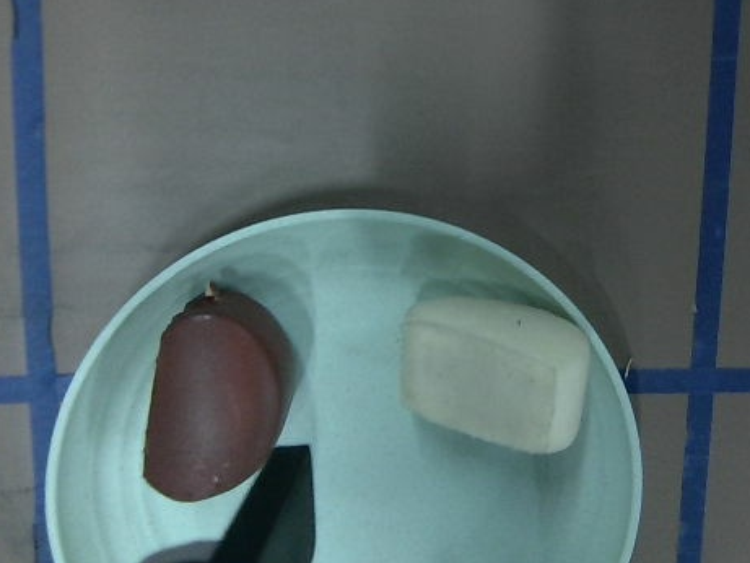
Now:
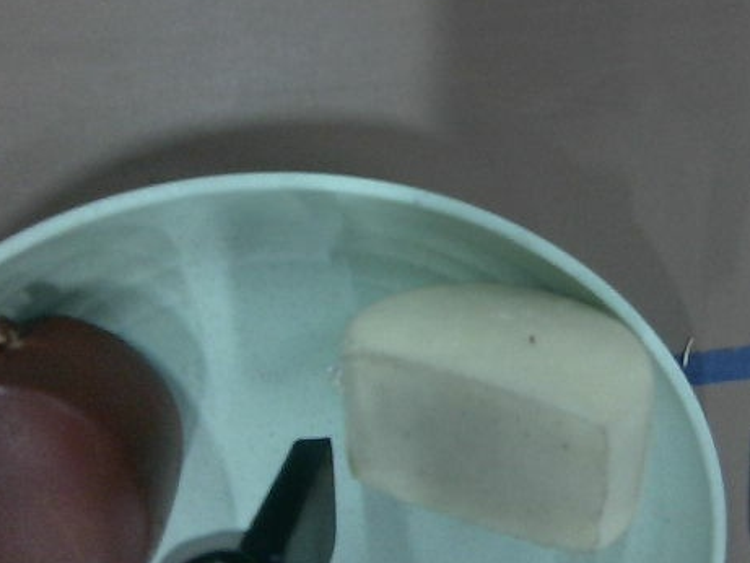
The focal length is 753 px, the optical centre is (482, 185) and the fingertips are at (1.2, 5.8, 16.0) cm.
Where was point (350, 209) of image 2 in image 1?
[416, 239]
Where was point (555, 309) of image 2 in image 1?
[536, 312]
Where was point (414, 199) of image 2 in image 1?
[455, 233]
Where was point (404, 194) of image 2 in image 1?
[451, 232]
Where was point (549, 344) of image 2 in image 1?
[528, 325]
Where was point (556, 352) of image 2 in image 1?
[532, 330]
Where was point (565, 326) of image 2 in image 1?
[540, 318]
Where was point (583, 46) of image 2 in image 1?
[566, 157]
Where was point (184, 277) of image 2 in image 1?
[310, 277]
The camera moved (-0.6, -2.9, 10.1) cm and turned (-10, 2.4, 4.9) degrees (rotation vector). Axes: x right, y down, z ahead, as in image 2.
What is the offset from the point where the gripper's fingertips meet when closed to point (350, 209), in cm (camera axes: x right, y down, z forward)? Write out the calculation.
In image 1: (416, 239)
Lens distortion: small
With the camera's turn undone = (416, 239) rotated by (10, -2.4, -4.9) degrees = (383, 114)
Parallax in y = 114 − 209 = -95 px
Pixels from centre = 114 − 185 = -71 px
Depth = (focal length × move down − pixels from centre × move ahead) / parallax = (753 × (-2.9) − (-71) × 10.1) / (-95) = (-2183.7 − (-717.1)) / (-95) = -1466.6 / (-95) = 15.4 cm
Right of the camera = (x − centre x) × depth / focal length = (350 − 482) × 15.4 / 753 = -2.7 cm
Down from the camera = (y − centre y) × depth / focal length = (209 − 185) × 15.4 / 753 = 0.5 cm
From the fingertips = (right, down, depth) − fingertips = (-2.7, 0.5, 15.4) − (1.2, 5.8, 16.0) = (-3.9, -5.3, -0.6) cm
Between the fingers? no
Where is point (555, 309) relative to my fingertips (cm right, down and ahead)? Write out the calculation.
In image 1: (536, 312)
Lens distortion: small
With the camera's turn undone = (536, 312) rotated by (10, -2.4, -4.9) degrees = (509, 176)
Parallax in y = 176 − 309 = -133 px
Pixels from centre = 176 − 185 = -9 px
Depth = (focal length × move down − pixels from centre × move ahead) / parallax = (753 × (-2.9) − (-9) × 10.1) / (-133) = (-2183.7 − (-90.9)) / (-133) = -2092.8 / (-133) = 15.7 cm
Right of the camera = (x − centre x) × depth / focal length = (555 − 482) × 15.7 / 753 = 1.5 cm
Down from the camera = (y − centre y) × depth / focal length = (309 − 185) × 15.7 / 753 = 2.6 cm
From the fingertips = (right, down, depth) − fingertips = (1.5, 2.6, 15.7) − (1.2, 5.8, 16.0) = (0.3, -3.2, -0.3) cm
Between the fingers? no
